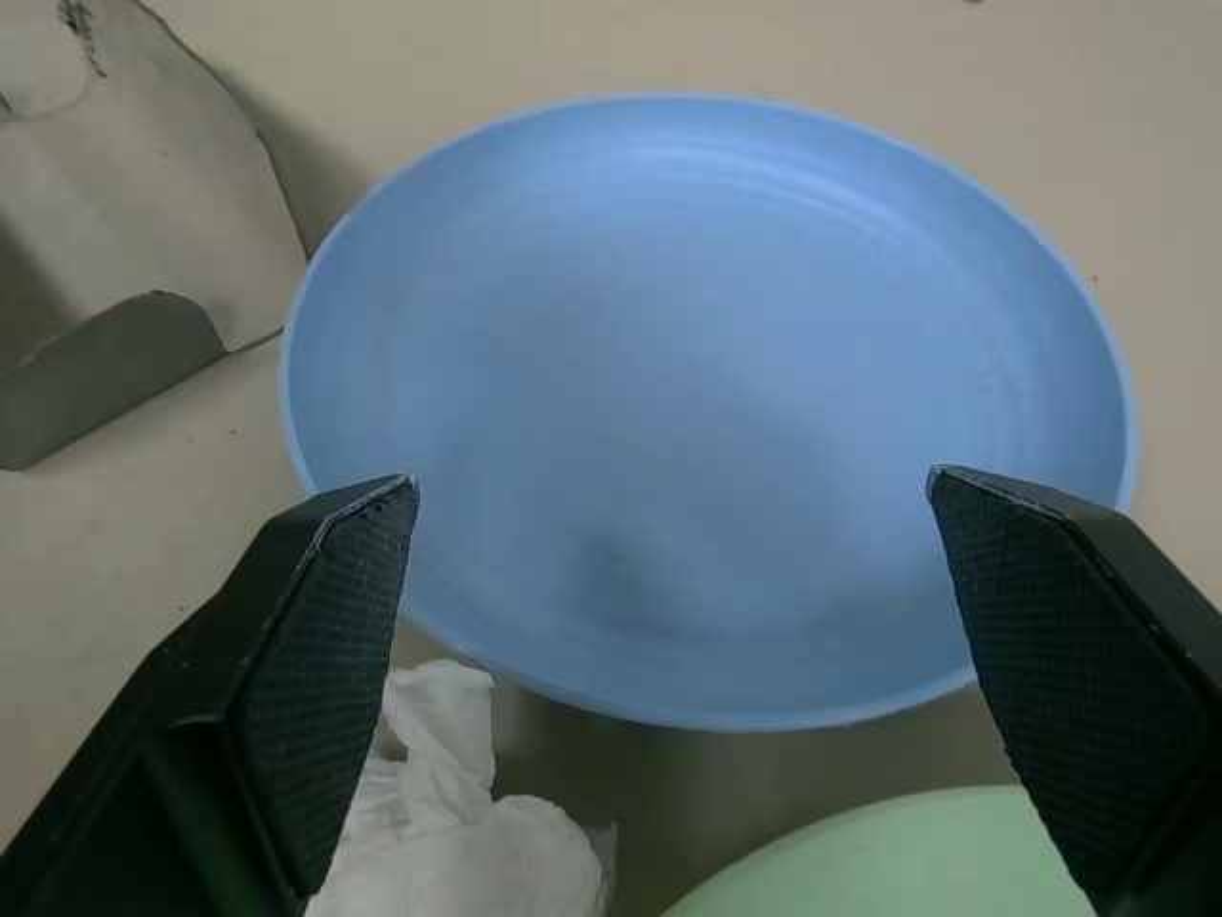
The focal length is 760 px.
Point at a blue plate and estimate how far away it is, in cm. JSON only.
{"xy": [707, 402], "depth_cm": 19.5}
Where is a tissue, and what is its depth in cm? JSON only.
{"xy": [470, 824], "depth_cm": 11.4}
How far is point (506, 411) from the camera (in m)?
0.189
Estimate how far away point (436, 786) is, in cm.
11.3
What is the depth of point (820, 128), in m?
0.227
